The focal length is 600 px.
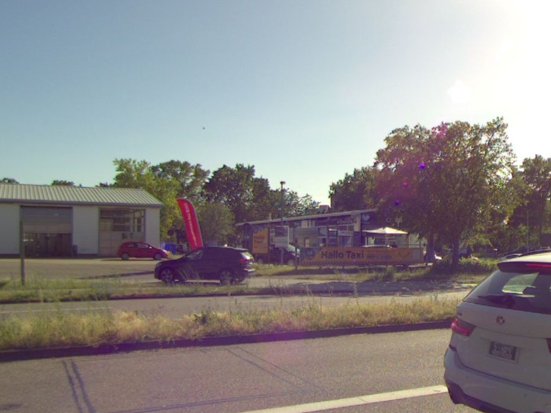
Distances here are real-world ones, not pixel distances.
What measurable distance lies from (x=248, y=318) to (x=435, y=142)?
2502cm

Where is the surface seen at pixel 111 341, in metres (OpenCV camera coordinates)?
(-2.13, 1.73, 8.29)

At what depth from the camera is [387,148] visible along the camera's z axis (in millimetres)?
31022

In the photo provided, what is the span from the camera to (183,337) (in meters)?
8.61

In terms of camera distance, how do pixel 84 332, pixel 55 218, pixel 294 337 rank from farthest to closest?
pixel 55 218
pixel 294 337
pixel 84 332

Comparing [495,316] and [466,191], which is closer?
[495,316]

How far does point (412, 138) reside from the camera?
3266cm

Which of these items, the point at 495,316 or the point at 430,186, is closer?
the point at 495,316

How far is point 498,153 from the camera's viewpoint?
32.9 metres

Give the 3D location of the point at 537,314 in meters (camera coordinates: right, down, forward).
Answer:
(1.65, 0.65, 3.56)

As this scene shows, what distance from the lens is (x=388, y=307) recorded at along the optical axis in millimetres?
10363

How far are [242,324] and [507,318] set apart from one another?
5.81 meters

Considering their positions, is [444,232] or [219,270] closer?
[219,270]

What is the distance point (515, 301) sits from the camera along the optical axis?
3804 millimetres

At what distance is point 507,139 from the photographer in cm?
3134

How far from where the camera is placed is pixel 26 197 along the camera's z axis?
53.5 meters

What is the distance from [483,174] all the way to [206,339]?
93.6 ft

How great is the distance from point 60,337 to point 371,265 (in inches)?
1104

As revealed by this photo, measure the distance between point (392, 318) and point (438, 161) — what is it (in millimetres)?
22267

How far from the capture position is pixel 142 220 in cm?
5723

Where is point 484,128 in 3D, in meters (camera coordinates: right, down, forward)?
(11.64, -4.22, 32.29)

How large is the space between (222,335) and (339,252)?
26548 millimetres

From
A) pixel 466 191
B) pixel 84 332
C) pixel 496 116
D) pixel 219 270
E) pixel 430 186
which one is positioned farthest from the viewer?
pixel 466 191
